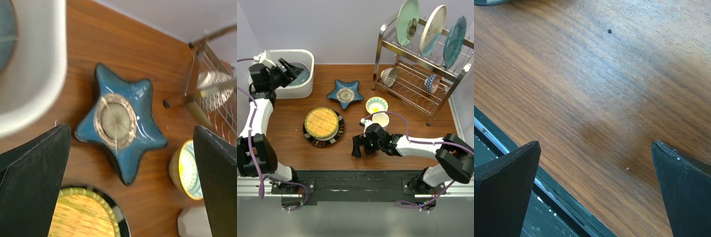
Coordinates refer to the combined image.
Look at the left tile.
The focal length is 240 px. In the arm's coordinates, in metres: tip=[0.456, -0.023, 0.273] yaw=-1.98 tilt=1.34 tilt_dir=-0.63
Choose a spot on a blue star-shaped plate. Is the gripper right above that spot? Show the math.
Blue star-shaped plate: at (119, 124)
Where the gripper would land: (3, 165)
Offset right in the image: about 0.186 m
Offset up in the image: about 0.089 m
Image right, in the arm's axes = (cos(yaw), sin(yaw)) = (cos(-1.98), sin(-1.98)) = (-0.398, -0.917)
Image up, in the arm's axes = (-sin(yaw), cos(yaw)) = (0.917, -0.398)
Move = offset right * image right + offset up * image up = 0.186 * (-0.398, -0.917) + 0.089 * (0.917, -0.398) = (0.008, -0.206) m
Goal = tip + move = (0.456, -0.023) + (0.008, -0.206) = (0.464, -0.229) m
Length of the move = sqrt(0.008^2 + (-0.206)^2) = 0.206 m
Lined up (within 0.02 m)? 0.206 >= 0.02, so no
